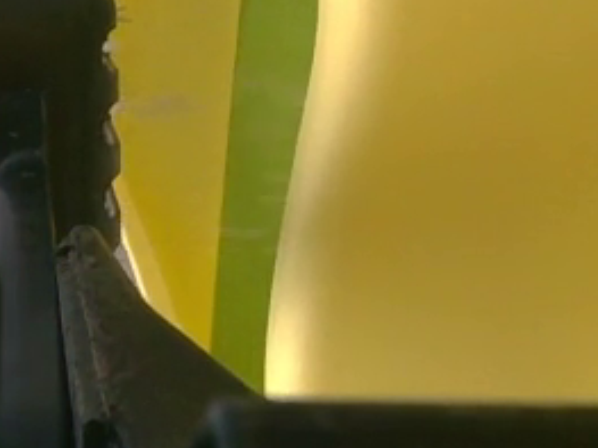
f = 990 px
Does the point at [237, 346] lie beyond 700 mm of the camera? nope
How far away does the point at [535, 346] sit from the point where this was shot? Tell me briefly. Somewhere near 158 mm.
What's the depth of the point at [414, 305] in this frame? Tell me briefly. The camera is 155 mm from the point at [414, 305].
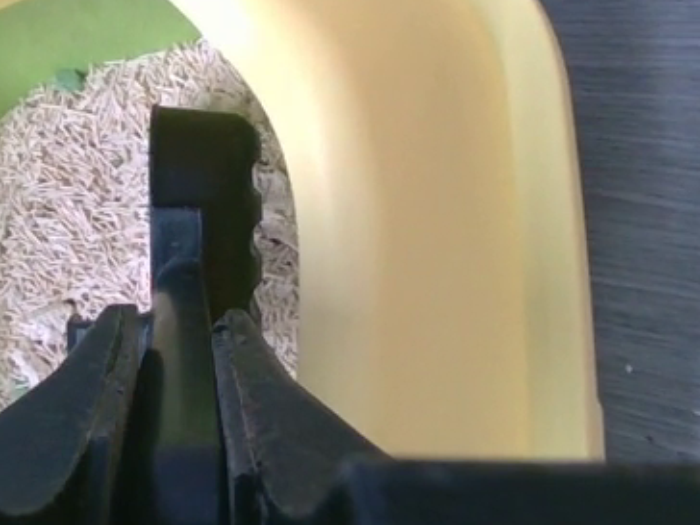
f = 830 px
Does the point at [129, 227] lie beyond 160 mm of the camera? yep
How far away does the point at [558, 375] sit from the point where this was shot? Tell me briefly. Somewhere near 195 mm.
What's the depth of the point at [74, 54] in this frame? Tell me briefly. The camera is 321 mm from the point at [74, 54].
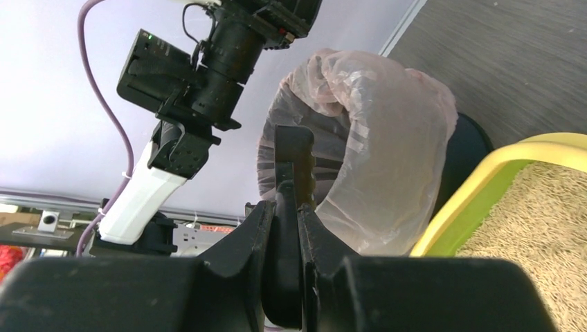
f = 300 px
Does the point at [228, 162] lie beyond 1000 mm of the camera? nope
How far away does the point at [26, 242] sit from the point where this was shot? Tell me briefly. Somewhere near 718 mm.
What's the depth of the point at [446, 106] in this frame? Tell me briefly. The camera is 369 mm from the point at [446, 106].
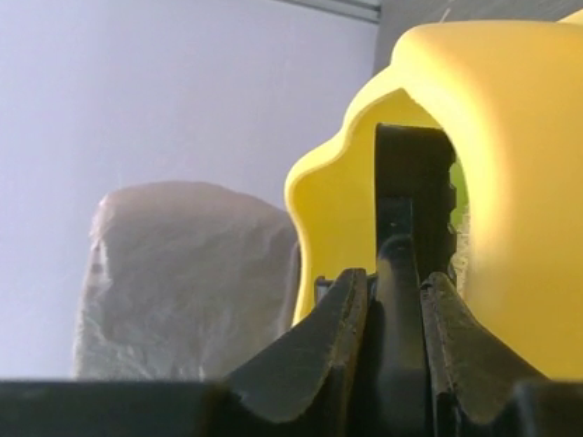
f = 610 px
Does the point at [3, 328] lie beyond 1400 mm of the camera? nope
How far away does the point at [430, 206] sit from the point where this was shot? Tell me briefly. Somewhere near 190 mm.
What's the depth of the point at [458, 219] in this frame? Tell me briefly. The camera is 197 mm from the point at [458, 219].
